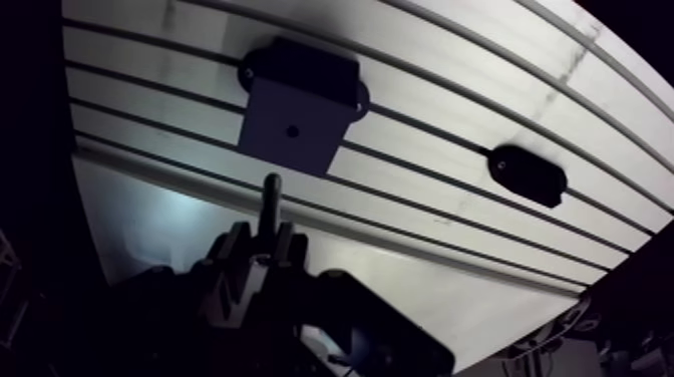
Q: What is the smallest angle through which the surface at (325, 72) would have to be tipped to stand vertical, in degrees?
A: roughly 1°
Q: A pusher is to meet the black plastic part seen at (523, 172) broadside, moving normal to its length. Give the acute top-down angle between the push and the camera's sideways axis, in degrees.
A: roughly 87°
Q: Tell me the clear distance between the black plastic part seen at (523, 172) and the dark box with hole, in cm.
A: roughly 13.4 cm
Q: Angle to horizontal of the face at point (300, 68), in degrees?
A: roughly 90°
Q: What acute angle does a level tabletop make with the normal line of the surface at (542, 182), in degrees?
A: roughly 24°
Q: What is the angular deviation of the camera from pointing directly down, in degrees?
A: roughly 46°
